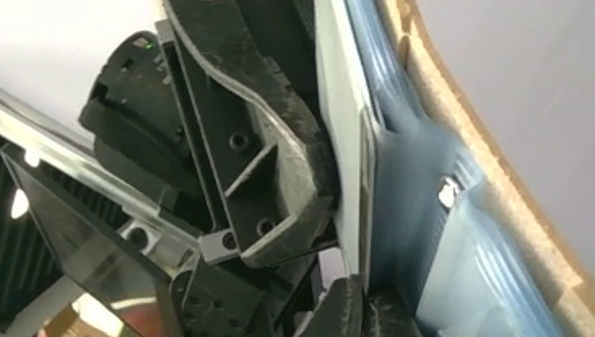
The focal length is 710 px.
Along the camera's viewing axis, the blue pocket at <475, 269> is 4 in out.
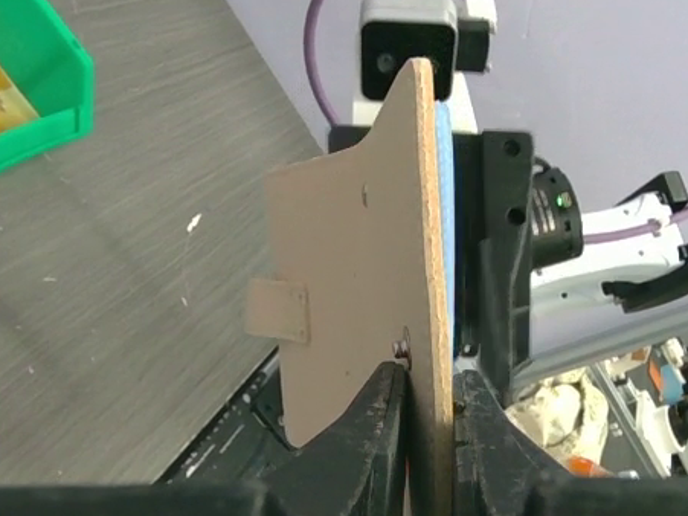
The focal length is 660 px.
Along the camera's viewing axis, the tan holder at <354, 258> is 6 in out.
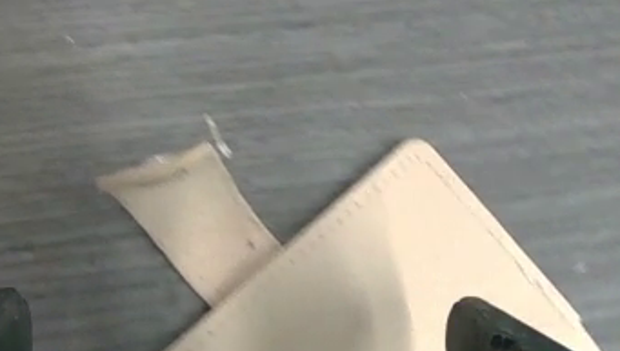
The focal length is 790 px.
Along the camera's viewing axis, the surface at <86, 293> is 7 in out.
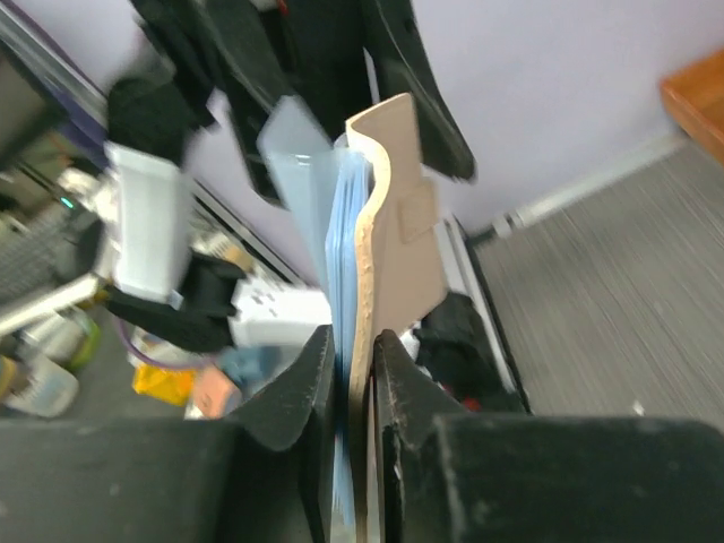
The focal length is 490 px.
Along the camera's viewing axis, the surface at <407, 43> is 9 in out.
